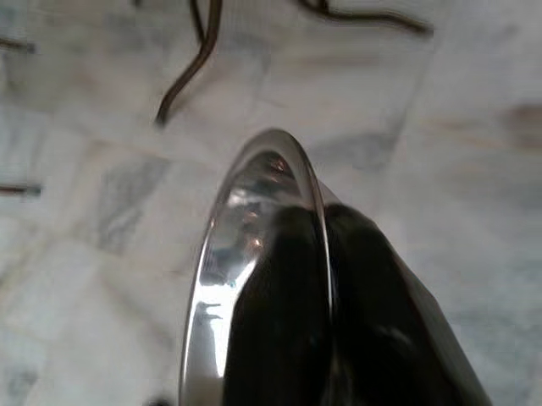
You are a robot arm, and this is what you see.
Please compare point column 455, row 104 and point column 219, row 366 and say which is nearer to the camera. point column 219, row 366
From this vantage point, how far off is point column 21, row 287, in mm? 832 millimeters
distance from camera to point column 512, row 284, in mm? 576 millimeters
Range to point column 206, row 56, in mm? 681 millimeters
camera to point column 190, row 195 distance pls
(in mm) 777 millimeters
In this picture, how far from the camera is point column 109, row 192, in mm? 823 millimeters
